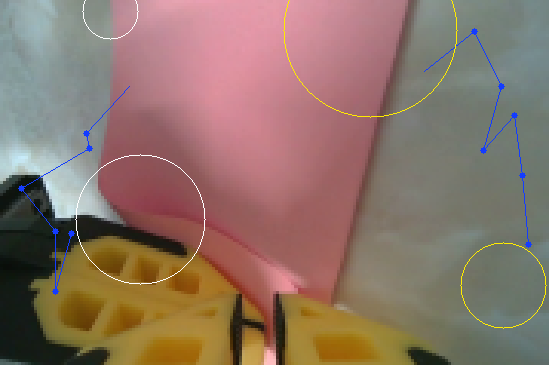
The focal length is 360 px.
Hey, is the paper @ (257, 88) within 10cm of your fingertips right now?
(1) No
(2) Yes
(2) Yes
